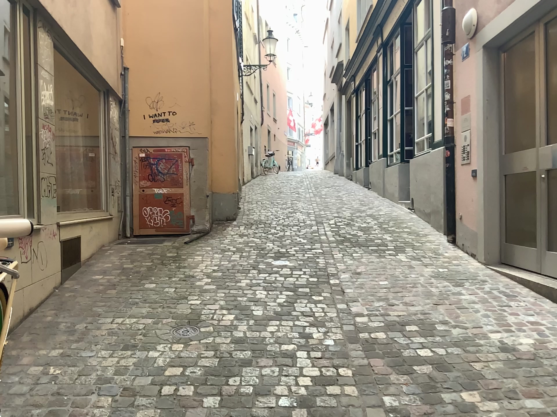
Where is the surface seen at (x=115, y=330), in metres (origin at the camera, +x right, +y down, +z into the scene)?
(-1.03, 0.79, 3.02)

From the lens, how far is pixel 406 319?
3.21 m

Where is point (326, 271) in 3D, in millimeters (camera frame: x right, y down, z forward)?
(508, 608, 4496)

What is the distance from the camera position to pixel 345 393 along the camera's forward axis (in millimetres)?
2256

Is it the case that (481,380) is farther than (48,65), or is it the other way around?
(48,65)

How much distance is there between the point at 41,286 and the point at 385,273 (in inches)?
116

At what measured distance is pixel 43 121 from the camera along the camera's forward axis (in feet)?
11.8

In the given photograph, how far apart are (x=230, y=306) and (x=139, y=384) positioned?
1223mm

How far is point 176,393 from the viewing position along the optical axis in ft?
7.38

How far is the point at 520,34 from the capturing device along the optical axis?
14.2 ft

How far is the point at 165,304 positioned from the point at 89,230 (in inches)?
69.7

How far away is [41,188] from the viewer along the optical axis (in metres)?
3.54

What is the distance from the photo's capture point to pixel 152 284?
13.2ft

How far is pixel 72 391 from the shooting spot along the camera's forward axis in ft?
7.42

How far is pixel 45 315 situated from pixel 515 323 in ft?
10.4

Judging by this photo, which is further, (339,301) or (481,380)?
(339,301)

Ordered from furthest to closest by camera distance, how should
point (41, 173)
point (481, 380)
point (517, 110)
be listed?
point (517, 110), point (41, 173), point (481, 380)

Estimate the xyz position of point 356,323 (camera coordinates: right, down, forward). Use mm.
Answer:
(565, 784, 3166)

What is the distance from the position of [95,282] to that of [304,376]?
93.4 inches

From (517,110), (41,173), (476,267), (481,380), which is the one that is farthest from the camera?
(476,267)

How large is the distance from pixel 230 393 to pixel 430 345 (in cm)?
126

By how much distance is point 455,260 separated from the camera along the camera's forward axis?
4980 mm
